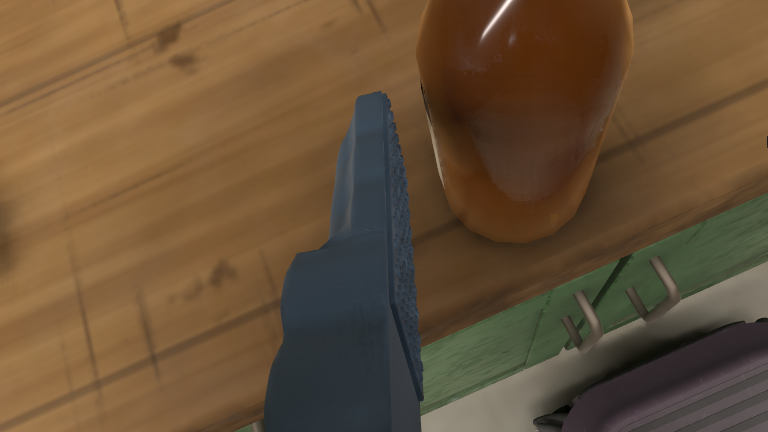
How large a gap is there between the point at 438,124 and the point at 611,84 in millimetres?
56

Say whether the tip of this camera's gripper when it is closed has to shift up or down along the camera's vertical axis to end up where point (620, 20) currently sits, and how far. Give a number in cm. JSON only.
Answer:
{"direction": "up", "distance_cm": 2.8}

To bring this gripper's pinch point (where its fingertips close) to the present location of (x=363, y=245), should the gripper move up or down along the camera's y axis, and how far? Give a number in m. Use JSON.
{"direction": "down", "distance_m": 0.032}

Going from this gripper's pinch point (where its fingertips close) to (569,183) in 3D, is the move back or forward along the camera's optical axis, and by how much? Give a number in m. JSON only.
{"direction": "forward", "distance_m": 0.024}

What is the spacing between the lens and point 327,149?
1.033ft

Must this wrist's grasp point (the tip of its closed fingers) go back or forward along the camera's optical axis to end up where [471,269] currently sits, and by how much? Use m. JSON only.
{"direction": "forward", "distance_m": 0.078}

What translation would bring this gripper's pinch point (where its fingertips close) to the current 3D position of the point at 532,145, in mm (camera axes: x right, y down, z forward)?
(40, 4, -14)

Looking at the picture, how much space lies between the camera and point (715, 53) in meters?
0.30

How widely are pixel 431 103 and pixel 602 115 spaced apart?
0.05 meters

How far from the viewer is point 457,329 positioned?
0.31 metres

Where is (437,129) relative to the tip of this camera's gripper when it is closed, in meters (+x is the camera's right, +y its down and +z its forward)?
(0.013, -0.004, 0.011)

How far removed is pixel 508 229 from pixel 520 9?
12.0 centimetres

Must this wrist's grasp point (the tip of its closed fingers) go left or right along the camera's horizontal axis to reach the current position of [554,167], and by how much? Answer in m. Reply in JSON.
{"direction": "right", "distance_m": 0.052}

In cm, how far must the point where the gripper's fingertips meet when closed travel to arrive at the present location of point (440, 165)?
5.7

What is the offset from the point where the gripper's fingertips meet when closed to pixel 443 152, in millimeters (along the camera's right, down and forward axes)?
(17, 2, 26)

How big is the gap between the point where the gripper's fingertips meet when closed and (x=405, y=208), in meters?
0.03

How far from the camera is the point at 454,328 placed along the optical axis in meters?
0.31

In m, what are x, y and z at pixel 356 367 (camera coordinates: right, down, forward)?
(-0.005, 0.026, 0.107)

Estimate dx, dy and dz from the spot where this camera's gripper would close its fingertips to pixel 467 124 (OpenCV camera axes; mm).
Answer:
(20, -2, -15)

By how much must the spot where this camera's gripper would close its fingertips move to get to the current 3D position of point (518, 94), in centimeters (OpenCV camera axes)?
(3.2, -0.8, -3.2)
